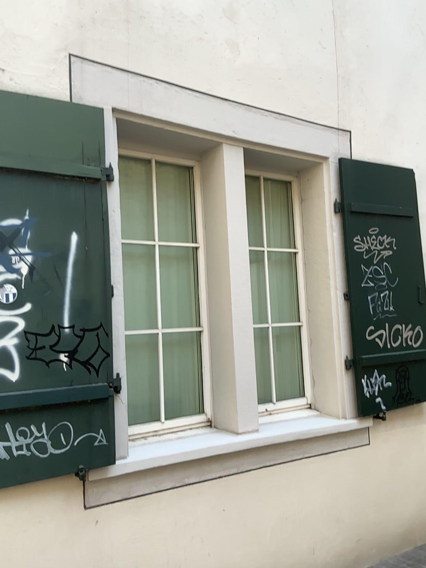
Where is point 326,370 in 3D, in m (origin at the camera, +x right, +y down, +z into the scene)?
(0.75, 0.56, 3.74)

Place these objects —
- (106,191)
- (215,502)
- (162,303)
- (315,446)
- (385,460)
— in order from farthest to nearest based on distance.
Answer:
(385,460) > (315,446) > (162,303) > (215,502) > (106,191)

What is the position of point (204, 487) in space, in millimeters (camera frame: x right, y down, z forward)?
(-44, 1042, 2948)

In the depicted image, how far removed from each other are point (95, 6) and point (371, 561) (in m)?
3.61

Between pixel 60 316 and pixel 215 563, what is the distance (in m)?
1.51

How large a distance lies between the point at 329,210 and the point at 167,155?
1141 millimetres

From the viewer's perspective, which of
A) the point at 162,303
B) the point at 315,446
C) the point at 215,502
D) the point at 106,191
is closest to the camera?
the point at 106,191

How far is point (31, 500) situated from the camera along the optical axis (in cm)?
239

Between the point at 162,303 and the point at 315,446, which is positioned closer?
the point at 162,303

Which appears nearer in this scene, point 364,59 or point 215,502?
point 215,502

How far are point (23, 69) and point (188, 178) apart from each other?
3.93ft

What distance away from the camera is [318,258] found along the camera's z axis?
3777 millimetres

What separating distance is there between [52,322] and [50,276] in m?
0.20

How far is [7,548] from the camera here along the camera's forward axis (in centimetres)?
232

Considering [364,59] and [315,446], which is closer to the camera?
[315,446]

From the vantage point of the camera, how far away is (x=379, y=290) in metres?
3.83

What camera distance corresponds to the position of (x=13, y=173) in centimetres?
243

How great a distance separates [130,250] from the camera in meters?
3.09

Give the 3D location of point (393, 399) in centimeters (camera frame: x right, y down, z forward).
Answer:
(123, 79, 392)

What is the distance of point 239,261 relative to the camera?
10.6ft

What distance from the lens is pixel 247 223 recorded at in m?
3.61

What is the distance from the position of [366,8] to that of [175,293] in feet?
8.41

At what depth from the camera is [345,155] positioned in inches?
150
